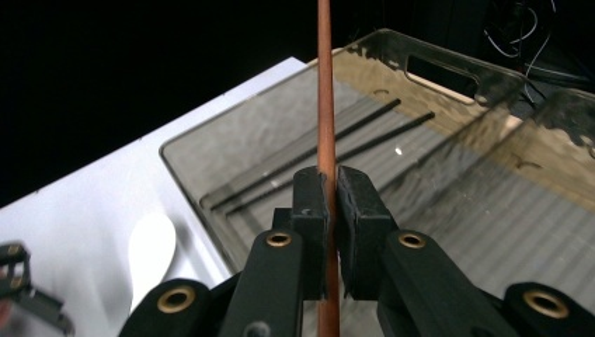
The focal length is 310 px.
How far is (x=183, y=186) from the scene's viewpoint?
215 millimetres

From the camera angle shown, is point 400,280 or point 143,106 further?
point 143,106

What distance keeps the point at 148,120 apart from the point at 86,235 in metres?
0.66

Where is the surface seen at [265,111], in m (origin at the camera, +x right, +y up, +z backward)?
(-0.030, 0.057, -0.297)

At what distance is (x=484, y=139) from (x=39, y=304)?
33.5 cm

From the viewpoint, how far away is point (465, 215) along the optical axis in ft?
0.80

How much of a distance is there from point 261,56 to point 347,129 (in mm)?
818

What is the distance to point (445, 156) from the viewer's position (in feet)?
0.69

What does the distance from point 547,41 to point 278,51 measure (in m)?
1.13

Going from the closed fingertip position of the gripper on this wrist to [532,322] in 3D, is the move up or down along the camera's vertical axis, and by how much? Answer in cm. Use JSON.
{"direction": "down", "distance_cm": 1.7}

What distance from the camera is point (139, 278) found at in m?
0.25

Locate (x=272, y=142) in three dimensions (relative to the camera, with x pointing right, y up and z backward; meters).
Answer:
(-0.025, 0.029, -0.322)

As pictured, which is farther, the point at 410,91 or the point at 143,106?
the point at 143,106

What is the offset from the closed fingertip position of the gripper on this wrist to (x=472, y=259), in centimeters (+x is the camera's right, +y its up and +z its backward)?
(11.9, -5.7, -10.8)

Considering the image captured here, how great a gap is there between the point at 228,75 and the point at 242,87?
613mm

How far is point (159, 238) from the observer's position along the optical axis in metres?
0.27

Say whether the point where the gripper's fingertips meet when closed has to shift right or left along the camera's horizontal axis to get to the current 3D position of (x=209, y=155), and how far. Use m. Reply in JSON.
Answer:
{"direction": "left", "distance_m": 0.090}

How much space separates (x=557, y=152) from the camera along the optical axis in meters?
0.24

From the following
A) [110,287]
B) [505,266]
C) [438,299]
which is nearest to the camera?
[438,299]

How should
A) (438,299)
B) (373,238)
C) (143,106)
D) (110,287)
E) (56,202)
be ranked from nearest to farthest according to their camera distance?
(438,299)
(373,238)
(110,287)
(56,202)
(143,106)

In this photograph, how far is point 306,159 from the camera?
1.032 feet

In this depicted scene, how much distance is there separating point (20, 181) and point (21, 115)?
171mm

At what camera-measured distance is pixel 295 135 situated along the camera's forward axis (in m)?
0.34

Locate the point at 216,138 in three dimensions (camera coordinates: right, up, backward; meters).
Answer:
(-0.073, 0.029, -0.279)

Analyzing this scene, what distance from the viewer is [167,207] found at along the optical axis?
0.31 metres

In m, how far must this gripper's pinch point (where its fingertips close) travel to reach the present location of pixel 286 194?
0.18
